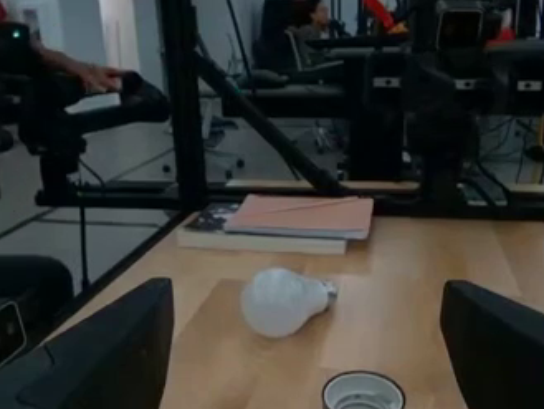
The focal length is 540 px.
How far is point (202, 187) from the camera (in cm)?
81.8
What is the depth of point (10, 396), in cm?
6.1
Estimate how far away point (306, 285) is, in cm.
46.7
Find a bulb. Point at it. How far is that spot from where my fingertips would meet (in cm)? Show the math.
Where the fingertips would meet: pixel (307, 299), depth ≈ 10.9 cm
Bulb: pixel (286, 297), depth ≈ 45.2 cm
Ahead = object depth - fingertip depth = 45.2 - 10.9 = 34.3 cm
Right of the fingertips ≈ 1.6 cm
Down from the fingertips ≈ 5.6 cm
Total distance = √(ahead² + right² + down²) = √(34.3² + 1.6² + 5.6²) = 34.8 cm
